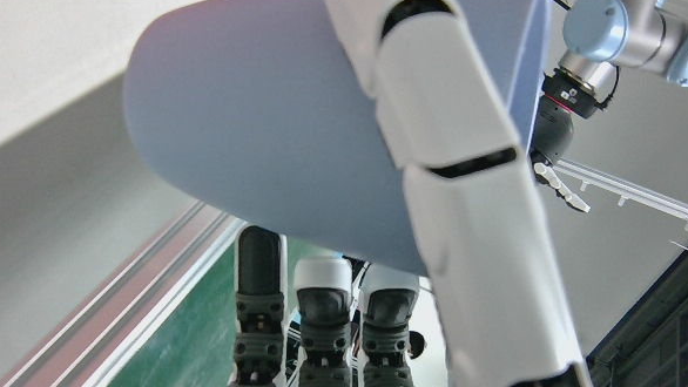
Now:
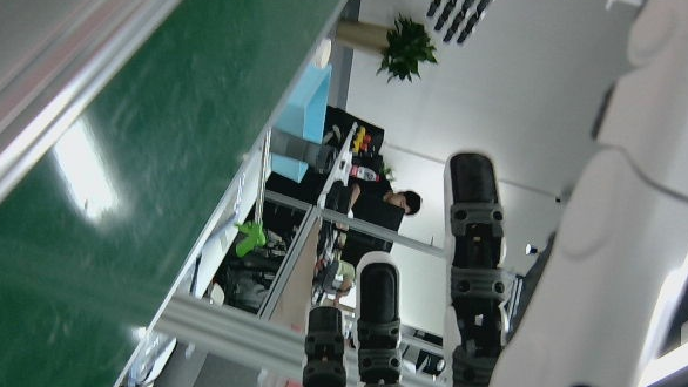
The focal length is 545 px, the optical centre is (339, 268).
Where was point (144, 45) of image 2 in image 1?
[172, 320]
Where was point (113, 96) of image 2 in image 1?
[129, 377]
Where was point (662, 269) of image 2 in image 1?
moved
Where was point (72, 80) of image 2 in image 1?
[89, 378]
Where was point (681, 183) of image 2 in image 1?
moved
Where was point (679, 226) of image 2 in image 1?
moved
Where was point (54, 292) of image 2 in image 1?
out of view
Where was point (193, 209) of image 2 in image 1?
out of view
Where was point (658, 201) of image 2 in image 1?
moved
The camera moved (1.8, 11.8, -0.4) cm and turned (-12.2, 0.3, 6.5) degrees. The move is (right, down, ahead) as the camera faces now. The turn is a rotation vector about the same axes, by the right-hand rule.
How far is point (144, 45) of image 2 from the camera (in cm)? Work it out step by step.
Same point in image 1: (172, 320)
Lens distortion: small
Without the rotation = (172, 320) rotated by (12.2, -0.3, -6.5) degrees = (169, 223)
Disparity in y = 223 − 45 = 178 px
Pixels from centre = 223 − 268 = -45 px
Depth = (focal length × move down − pixels from centre × move ahead) / disparity = (545 × 11.8 − (-45) × (-0.4)) / 178 = (6431 − 18) / 178 = 6413 / 178 = 36.0 cm
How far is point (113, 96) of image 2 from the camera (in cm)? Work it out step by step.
Same point in image 1: (129, 377)
Lens distortion: small
Without the rotation = (129, 377) rotated by (12.2, -0.3, -6.5) degrees = (138, 282)
Disparity in y = 282 − 96 = 186 px
Pixels from centre = 282 − 268 = 14 px
Depth = (focal length × move down − pixels from centre × move ahead) / disparity = (545 × 11.8 − 14 × (-0.4)) / 186 = (6431 − (-5.6)) / 186 = 6436.6 / 186 = 34.6 cm
